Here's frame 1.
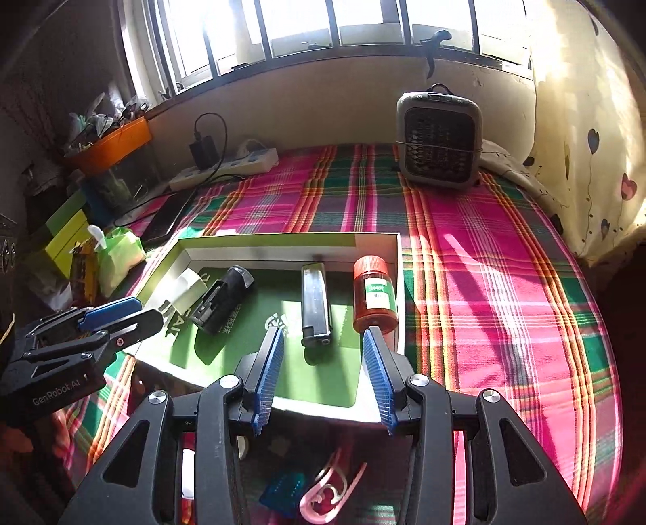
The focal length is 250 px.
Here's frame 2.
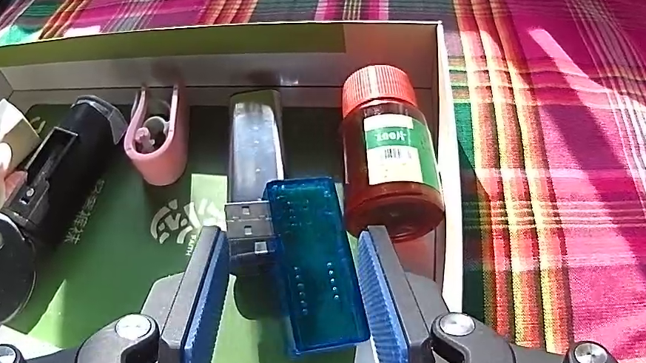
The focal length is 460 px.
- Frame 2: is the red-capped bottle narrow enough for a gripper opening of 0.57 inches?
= nope
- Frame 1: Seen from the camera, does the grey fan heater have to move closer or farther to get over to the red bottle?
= closer
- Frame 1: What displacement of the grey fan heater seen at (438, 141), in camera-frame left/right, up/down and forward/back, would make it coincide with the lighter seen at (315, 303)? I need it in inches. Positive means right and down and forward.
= (-6.1, 7.5, -2.8)
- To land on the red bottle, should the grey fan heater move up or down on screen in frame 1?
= down
